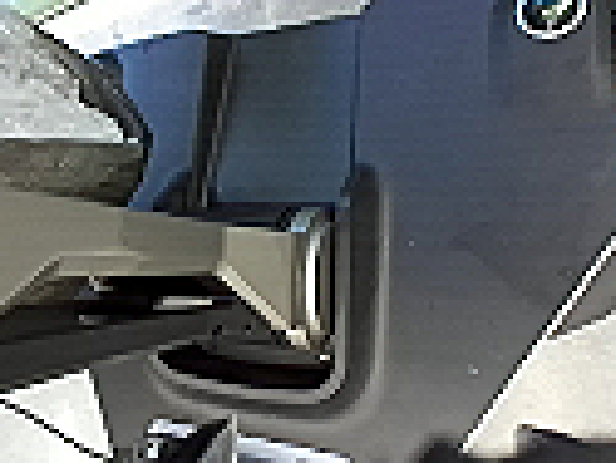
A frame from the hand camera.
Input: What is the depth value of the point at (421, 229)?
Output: around 384 millimetres
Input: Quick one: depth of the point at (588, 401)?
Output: around 571 millimetres
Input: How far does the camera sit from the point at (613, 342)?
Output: around 569 millimetres
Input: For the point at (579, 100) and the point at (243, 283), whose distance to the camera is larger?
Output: the point at (579, 100)
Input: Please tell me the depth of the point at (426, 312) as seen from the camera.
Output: around 372 millimetres
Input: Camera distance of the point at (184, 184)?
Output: around 492 millimetres
